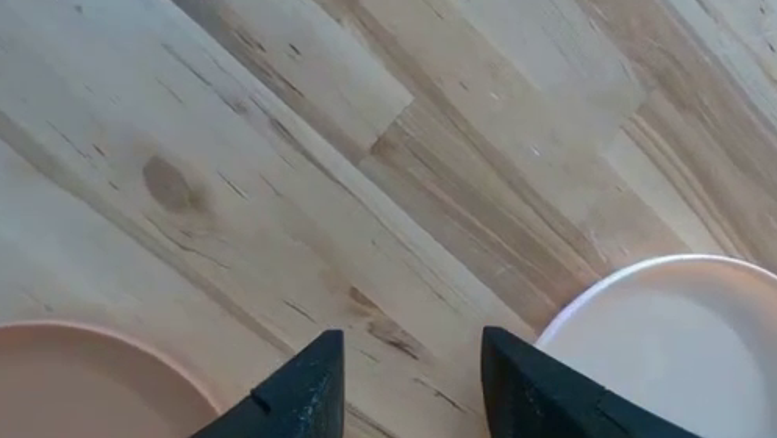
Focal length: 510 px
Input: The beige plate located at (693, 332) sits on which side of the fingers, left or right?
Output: Right
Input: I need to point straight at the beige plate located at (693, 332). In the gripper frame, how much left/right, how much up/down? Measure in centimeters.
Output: Right by 16.6 centimetres, then down by 7.5 centimetres
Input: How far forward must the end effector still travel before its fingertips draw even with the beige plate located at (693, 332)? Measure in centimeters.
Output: Around 14.8 centimetres
